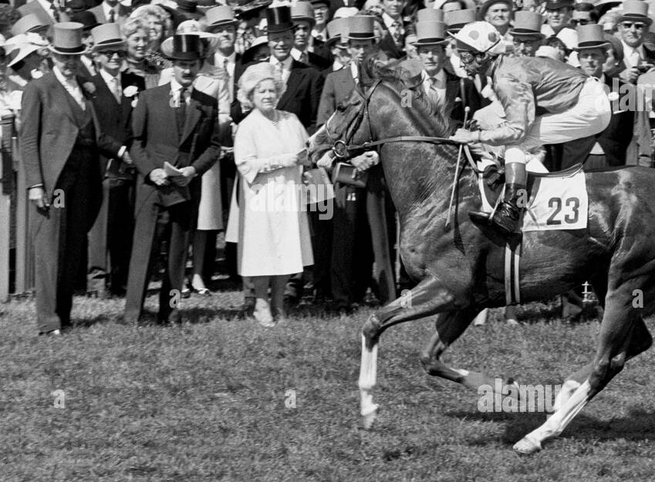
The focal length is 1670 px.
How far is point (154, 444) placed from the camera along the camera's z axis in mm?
9555

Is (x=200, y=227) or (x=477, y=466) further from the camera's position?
(x=200, y=227)

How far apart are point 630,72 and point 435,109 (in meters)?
3.66

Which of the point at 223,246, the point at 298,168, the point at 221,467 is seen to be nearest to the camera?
the point at 221,467

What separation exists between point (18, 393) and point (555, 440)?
10.8 feet

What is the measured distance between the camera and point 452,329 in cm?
994

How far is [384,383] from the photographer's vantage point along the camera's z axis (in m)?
10.8

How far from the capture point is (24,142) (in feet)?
39.4

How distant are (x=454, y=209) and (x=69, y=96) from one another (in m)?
3.61

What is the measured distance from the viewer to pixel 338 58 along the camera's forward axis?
13414mm

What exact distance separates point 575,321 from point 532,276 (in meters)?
2.95

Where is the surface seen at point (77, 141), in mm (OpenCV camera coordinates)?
(-1814, -722, 12094)

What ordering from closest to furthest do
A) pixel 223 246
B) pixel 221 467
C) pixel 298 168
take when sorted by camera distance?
pixel 221 467 → pixel 298 168 → pixel 223 246

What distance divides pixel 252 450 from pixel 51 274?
3.00 meters

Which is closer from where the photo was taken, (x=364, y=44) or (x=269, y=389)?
(x=269, y=389)

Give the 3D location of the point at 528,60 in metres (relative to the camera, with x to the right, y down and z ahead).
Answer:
(1.19, -1.07, 9.95)

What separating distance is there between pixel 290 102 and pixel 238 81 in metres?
0.45

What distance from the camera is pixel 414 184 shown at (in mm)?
9942

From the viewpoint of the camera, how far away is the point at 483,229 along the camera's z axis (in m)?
9.76

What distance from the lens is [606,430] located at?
10.1 metres

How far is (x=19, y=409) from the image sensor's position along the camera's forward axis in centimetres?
1004

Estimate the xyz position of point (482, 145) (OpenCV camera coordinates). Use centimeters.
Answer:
(91, -56, 984)

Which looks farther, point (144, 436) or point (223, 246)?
point (223, 246)
